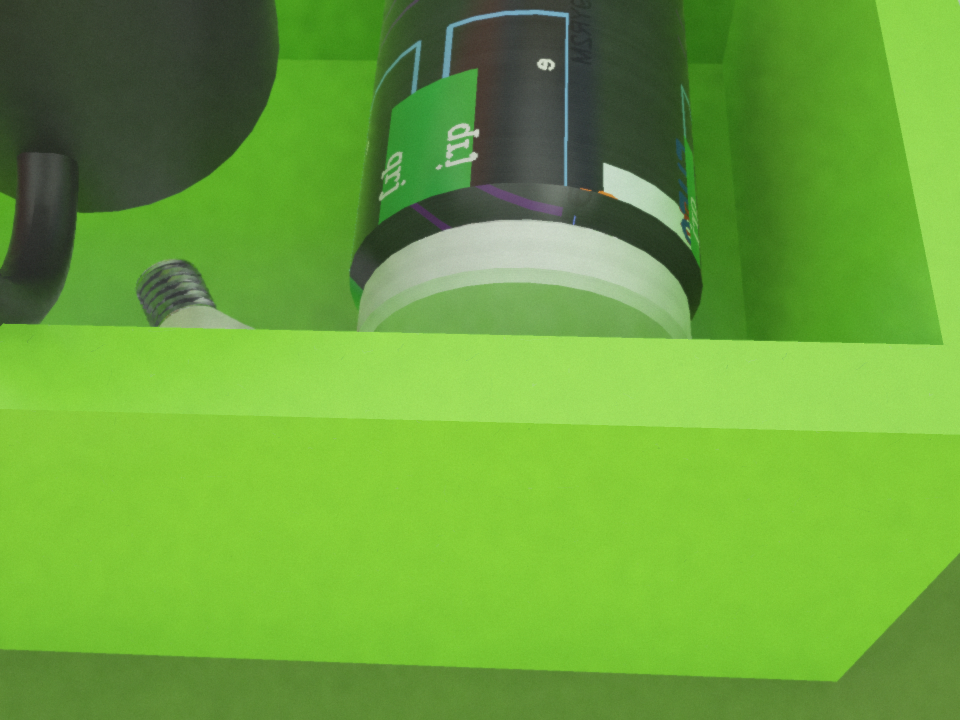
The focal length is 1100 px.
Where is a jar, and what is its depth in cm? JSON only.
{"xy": [529, 172], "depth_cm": 21.4}
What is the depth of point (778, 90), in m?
0.255
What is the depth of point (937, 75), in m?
0.172
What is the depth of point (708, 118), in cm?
32.5
